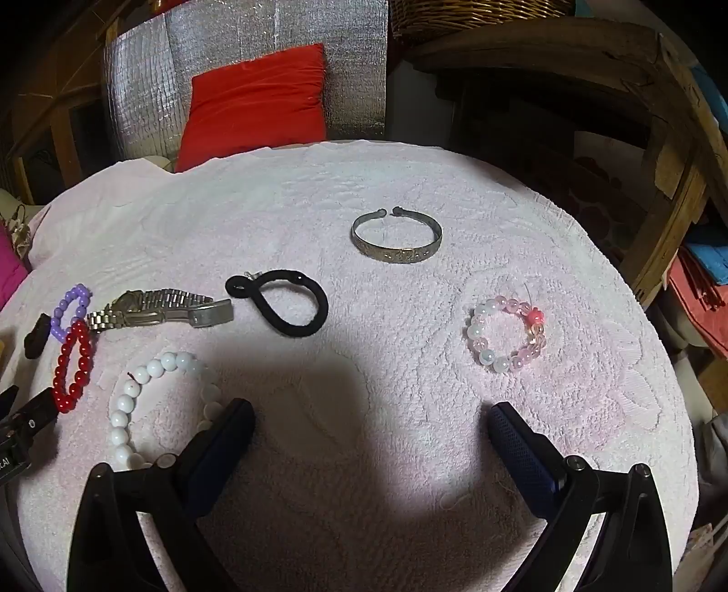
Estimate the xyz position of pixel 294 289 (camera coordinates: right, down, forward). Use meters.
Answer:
(-0.042, -0.018, 0.155)

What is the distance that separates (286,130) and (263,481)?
2.322ft

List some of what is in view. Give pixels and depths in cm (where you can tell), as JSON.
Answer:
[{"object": "white bracelet", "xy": [150, 401]}, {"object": "pink-white bead bracelet", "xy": [508, 335]}, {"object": "silver cuff", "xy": [396, 237], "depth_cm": 18.8}, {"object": "black hair tie", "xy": [282, 303]}]

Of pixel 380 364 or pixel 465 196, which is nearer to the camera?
pixel 380 364

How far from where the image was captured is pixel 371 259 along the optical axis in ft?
0.571

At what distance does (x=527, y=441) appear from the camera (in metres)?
0.075

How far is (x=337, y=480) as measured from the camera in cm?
9.0

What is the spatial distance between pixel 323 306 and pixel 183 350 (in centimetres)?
8.0

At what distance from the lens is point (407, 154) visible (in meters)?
0.343

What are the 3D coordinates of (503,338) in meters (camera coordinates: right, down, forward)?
(0.070, 0.009, 0.133)

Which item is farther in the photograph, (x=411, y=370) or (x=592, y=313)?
(x=592, y=313)

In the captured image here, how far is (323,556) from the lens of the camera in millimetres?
70

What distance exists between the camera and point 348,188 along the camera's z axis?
0.819 feet

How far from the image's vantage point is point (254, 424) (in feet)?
0.335

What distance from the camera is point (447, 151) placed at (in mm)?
374

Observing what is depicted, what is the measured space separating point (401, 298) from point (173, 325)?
133mm

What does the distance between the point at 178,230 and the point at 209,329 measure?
0.146 meters

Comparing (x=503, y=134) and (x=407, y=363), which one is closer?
(x=407, y=363)
